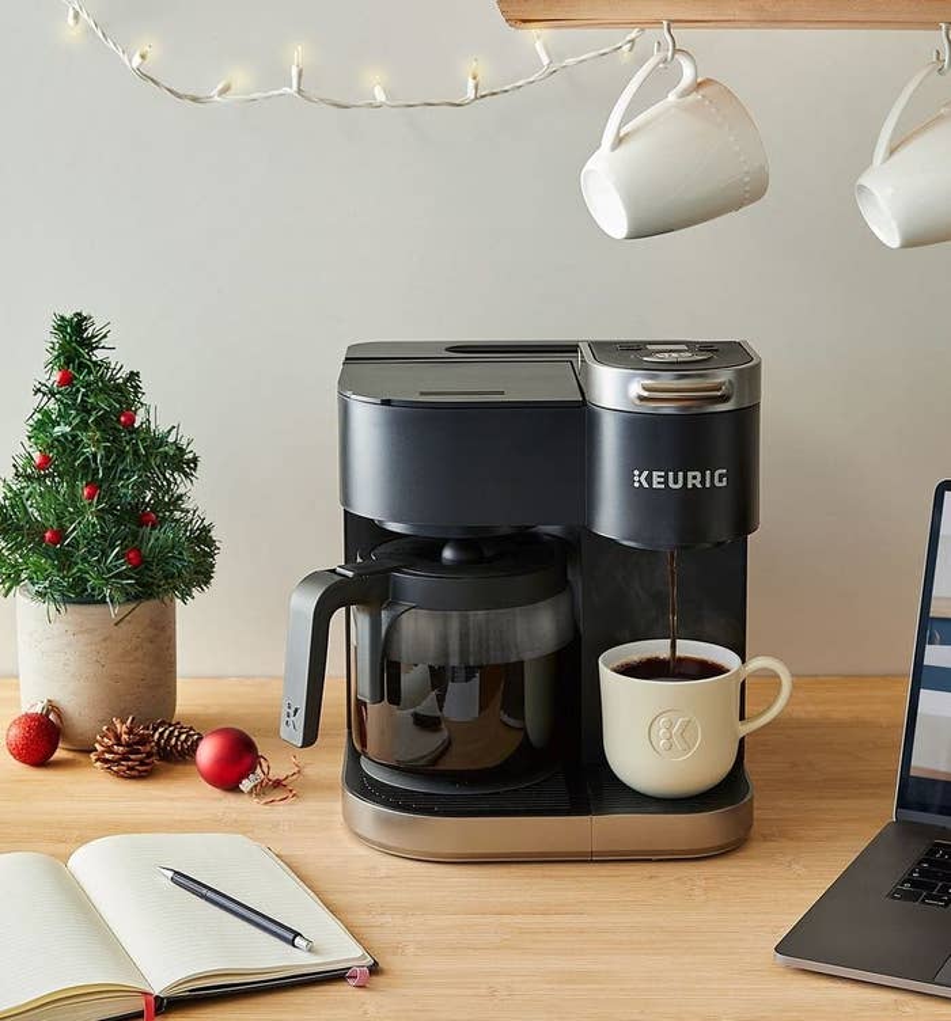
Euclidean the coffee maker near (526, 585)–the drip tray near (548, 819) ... 16cm
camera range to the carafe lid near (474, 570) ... 150cm
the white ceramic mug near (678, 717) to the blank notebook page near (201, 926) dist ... 34cm
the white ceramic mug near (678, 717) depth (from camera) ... 149cm
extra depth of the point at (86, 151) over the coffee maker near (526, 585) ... 29cm
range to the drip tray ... 148cm
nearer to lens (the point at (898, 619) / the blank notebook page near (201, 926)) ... The blank notebook page near (201, 926)
